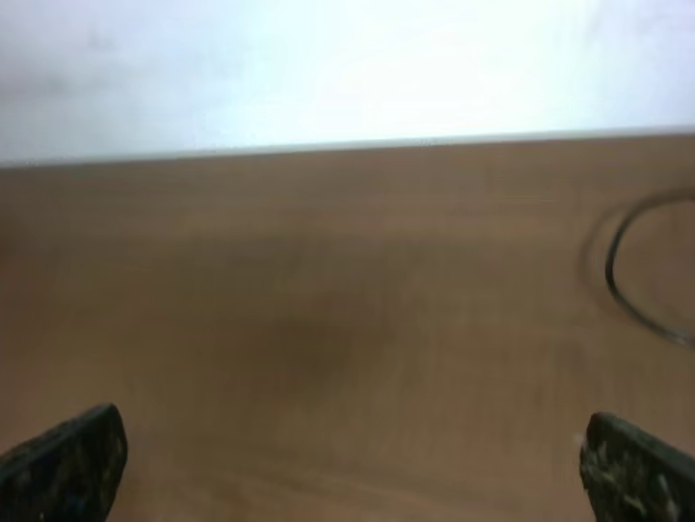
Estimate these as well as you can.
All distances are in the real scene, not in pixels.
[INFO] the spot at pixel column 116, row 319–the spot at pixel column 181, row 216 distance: 15.2 cm
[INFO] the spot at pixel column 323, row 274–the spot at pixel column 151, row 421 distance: 21.2 cm
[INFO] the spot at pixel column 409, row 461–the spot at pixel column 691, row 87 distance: 43.3 cm
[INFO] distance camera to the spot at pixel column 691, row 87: 43.8 cm
